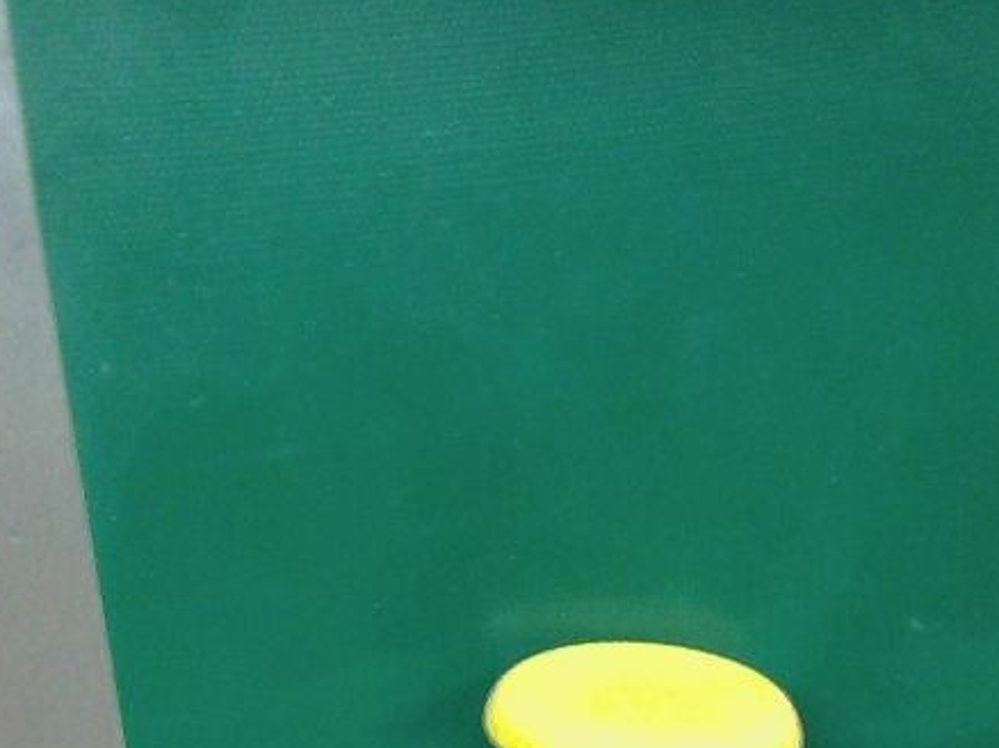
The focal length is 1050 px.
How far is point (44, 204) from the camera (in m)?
0.133
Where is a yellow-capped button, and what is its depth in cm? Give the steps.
Location: (642, 730)
Opposite edges: (484, 720), (800, 741)
Apparent size = sqrt((800 - 484)^2 + (741 - 720)^2) = 317 px
Physical size: about 4.0 cm
Distance = focal length * physical size / apparent size = 1050 * 4.0 / 317 = 13.2 cm
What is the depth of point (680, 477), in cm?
14.1
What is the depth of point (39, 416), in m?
0.208
